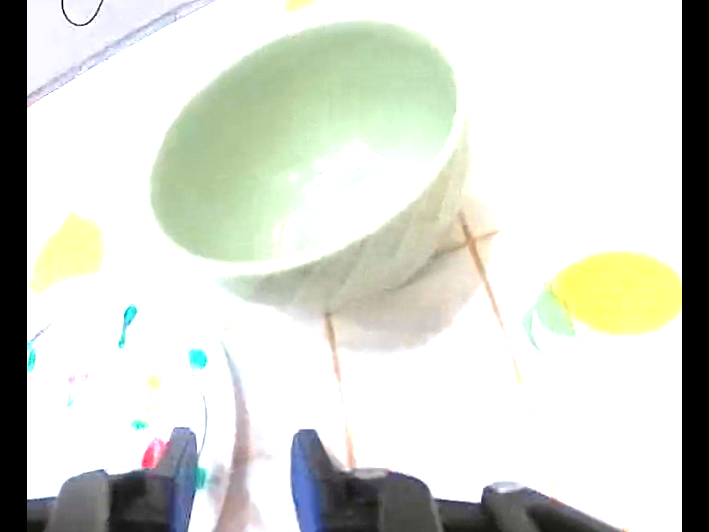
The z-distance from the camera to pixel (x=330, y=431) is 17.6 cm.
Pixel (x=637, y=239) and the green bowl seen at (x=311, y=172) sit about 11.0 cm from each other.
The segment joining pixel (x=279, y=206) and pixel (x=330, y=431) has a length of 7.8 cm.
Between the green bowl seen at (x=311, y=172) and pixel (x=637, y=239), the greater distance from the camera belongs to the green bowl seen at (x=311, y=172).
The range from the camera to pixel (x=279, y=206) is 21.1 cm.
